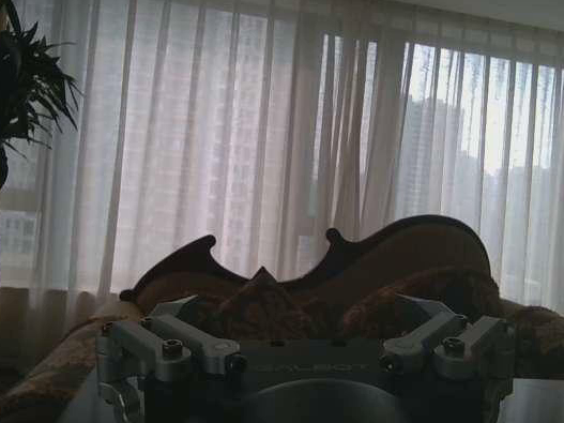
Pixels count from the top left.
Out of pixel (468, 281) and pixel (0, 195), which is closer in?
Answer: pixel (468, 281)
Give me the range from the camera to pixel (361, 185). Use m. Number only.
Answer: 2.51
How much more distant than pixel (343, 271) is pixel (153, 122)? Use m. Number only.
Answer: 0.41
